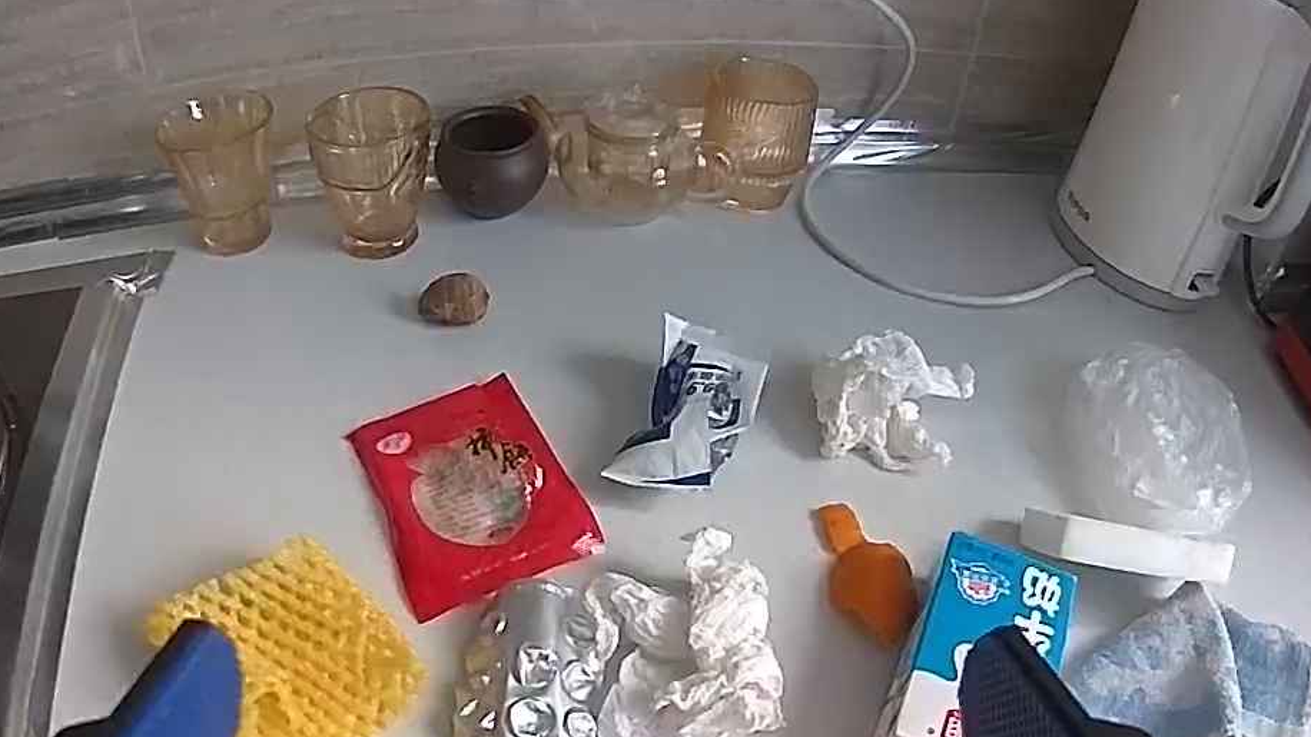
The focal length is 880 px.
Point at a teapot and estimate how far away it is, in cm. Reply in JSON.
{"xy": [629, 163], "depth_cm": 53.5}
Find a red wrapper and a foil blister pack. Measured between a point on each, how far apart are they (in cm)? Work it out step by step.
Red wrapper: pixel (471, 493), depth ~ 41.1 cm
Foil blister pack: pixel (535, 721), depth ~ 32.2 cm
Offset in the image plane ~ 8.7 cm
Depth offset = 41.1 - 32.2 = 8.9 cm
Total distance = sqrt(offset in the image plane**2 + depth offset**2) = sqrt(8.7**2 + 8.9**2) = 12.4 cm
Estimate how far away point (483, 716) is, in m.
0.324
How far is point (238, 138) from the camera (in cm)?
48.6
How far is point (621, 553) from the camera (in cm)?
39.8
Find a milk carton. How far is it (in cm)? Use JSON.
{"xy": [952, 618], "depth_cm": 32.9}
